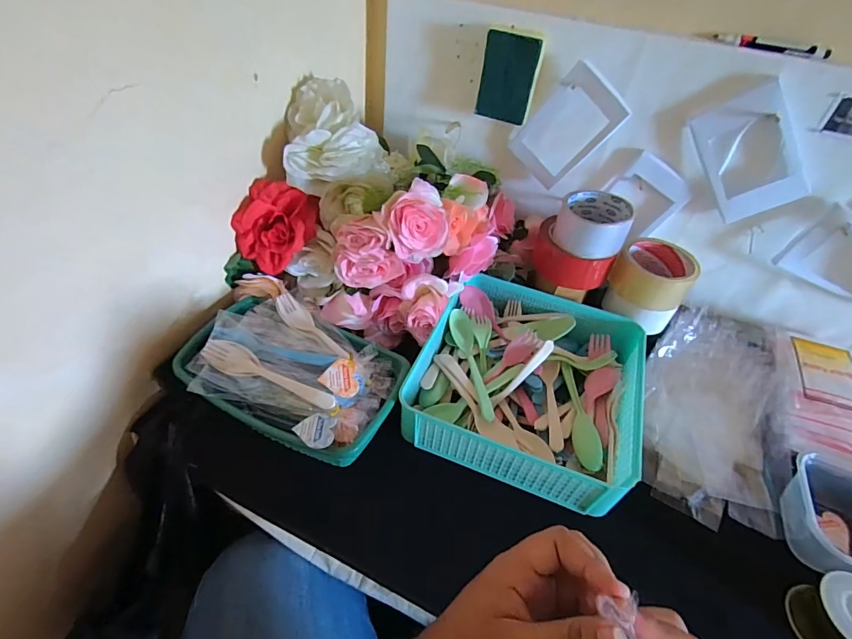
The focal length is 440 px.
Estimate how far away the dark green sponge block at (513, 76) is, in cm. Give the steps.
Opposite edges: (518, 32), (498, 121)
Physical size ≈ 11.7 cm
Size in pixels = √((518 − 498)² + (121 − 32)²) = 91 px
Depth = focal length × physical size / size in pixels = 440 × 11.7 / 91 = 56.6 cm
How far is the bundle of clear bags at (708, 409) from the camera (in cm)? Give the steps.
Opposite edges: (721, 314), (715, 529)
Physical size ≈ 27.1 cm
Size in pixels = √((721 − 715)² + (529 − 314)²) = 215 px
Depth = focal length × physical size / size in pixels = 440 × 27.1 / 215 = 55.5 cm
